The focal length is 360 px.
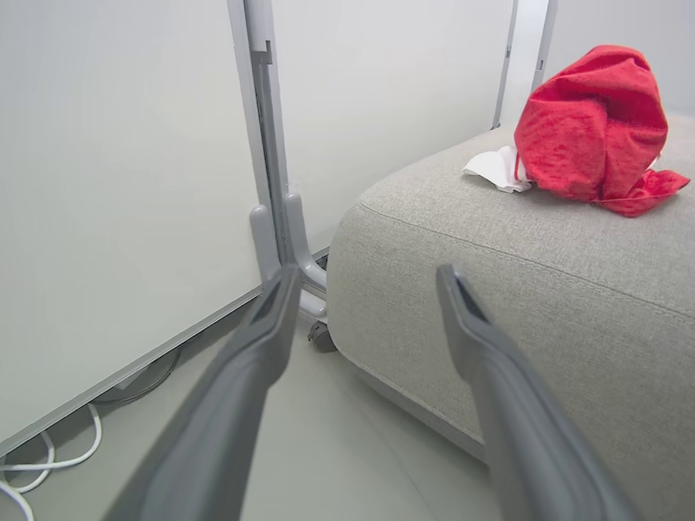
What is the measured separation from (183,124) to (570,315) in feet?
1.71

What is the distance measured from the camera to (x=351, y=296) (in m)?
0.44

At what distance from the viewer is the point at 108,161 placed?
45.0cm

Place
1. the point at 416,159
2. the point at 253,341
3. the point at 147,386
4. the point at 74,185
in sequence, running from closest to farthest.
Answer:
the point at 253,341
the point at 74,185
the point at 147,386
the point at 416,159

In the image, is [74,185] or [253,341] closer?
[253,341]

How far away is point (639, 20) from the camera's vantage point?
3.116ft

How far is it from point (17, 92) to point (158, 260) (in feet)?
0.83

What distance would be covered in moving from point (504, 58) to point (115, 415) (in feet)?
4.98

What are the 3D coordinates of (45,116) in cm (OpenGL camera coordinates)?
(-32.2, 15.5, -39.0)

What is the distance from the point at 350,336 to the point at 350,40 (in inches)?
22.11

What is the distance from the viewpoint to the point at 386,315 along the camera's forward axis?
1.317 ft

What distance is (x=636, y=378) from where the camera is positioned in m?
0.24

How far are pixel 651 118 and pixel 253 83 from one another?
0.54m

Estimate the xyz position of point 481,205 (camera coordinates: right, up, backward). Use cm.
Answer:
(13.8, 5.6, -35.1)

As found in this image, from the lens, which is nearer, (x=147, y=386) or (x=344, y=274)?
(x=344, y=274)

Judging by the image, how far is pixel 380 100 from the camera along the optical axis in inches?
31.51

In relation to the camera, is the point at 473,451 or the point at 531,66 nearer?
the point at 473,451

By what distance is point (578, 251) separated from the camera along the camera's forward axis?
28.0cm

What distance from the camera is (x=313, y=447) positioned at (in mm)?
519

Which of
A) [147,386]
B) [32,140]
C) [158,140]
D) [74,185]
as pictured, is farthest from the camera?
[147,386]

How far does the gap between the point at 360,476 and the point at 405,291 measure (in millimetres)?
283

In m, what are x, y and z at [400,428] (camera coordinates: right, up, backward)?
(0.081, -0.253, -0.532)

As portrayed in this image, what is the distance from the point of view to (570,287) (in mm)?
270
